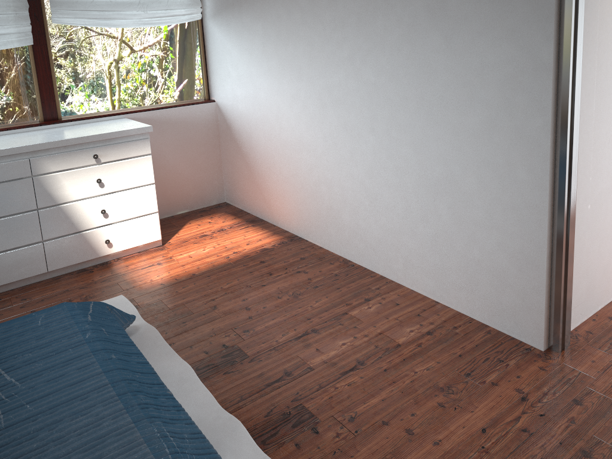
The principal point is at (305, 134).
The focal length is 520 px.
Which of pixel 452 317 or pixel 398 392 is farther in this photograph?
pixel 452 317

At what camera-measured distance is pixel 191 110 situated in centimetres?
438

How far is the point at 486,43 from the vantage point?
2.30 meters

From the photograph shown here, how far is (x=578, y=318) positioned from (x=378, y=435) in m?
1.22

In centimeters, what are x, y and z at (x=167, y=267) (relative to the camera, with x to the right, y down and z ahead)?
(-90, 86, 340)

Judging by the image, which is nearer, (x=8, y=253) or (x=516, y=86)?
(x=516, y=86)

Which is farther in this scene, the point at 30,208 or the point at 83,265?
the point at 83,265

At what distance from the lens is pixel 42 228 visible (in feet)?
10.7

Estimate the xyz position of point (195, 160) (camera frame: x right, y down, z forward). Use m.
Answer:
(-0.95, 0.22, 4.46)

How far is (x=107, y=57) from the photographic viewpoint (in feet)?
13.3

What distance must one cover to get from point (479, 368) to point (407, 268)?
765 mm

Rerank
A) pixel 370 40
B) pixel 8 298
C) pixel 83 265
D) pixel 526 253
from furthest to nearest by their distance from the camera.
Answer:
pixel 83 265 > pixel 8 298 > pixel 370 40 > pixel 526 253

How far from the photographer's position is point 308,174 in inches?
141

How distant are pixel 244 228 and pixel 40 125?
165 centimetres

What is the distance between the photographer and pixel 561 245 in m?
2.21

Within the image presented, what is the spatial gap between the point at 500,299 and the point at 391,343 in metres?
0.55

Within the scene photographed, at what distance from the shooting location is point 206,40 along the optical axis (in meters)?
4.48

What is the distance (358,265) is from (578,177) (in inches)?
56.6

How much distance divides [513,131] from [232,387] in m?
1.62

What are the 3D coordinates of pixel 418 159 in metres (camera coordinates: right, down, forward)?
(0.59, 0.13, 2.73)

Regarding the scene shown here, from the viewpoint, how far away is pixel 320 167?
3439mm

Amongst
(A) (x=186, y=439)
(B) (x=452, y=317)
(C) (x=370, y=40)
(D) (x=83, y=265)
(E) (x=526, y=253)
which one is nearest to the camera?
(A) (x=186, y=439)

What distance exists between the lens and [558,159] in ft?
7.07
